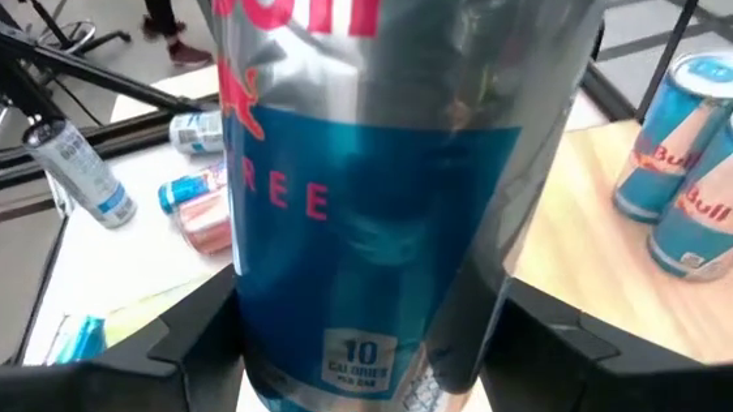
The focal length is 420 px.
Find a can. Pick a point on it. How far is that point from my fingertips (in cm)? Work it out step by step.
Where the fingertips would meet: at (353, 288), depth ≈ 10.9 cm
Can: at (690, 108), depth ≈ 27.1 cm
Ahead = object depth - fingertip depth = 27.1 - 10.9 = 16.2 cm
Right of the fingertips ≈ 23.5 cm
Down from the fingertips ≈ -8.8 cm
Distance = √(ahead² + right² + down²) = √(16.2² + 23.5² + (-8.8)²) = 29.9 cm
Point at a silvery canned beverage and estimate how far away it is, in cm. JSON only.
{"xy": [398, 82], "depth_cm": 5.1}
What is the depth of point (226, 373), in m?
0.082
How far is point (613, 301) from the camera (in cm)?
32.2
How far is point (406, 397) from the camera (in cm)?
7.6
